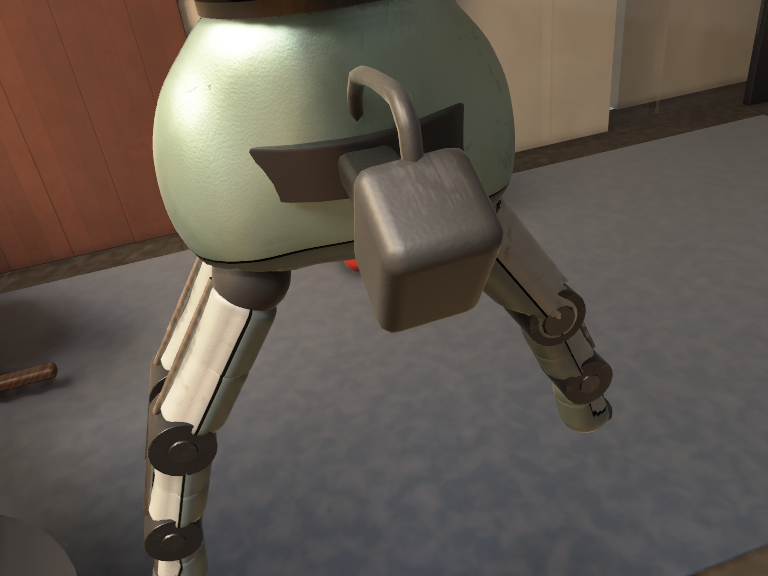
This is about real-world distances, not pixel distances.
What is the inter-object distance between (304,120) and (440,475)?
1155mm

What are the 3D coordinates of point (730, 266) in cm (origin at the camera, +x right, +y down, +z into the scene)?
(93.2, -5.8, 169.8)

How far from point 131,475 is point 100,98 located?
128.9cm

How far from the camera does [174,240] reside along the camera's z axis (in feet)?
7.42

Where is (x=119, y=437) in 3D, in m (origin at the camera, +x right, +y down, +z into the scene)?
(-0.588, 0.332, 1.402)

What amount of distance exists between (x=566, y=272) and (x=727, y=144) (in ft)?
3.74

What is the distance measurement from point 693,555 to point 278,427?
81.9cm

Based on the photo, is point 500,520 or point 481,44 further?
point 500,520

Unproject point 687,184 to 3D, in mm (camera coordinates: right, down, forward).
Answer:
(1035, -353, 2153)

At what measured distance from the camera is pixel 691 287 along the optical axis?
1.64m

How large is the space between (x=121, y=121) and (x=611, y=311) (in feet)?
5.35

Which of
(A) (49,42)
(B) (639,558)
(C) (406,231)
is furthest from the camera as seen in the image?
(A) (49,42)

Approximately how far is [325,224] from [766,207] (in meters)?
2.19

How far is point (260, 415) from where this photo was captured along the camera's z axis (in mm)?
1410

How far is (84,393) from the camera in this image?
155.3 centimetres

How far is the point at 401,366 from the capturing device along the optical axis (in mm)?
1499

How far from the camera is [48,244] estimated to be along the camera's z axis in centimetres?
219.3

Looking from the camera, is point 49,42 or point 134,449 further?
point 49,42

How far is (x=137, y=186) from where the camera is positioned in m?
2.19

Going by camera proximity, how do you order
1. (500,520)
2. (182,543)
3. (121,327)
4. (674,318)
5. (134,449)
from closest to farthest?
1. (182,543)
2. (500,520)
3. (134,449)
4. (674,318)
5. (121,327)

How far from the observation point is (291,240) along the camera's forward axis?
0.14 metres

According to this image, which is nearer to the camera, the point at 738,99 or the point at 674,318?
the point at 674,318

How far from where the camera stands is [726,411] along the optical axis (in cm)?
126.0
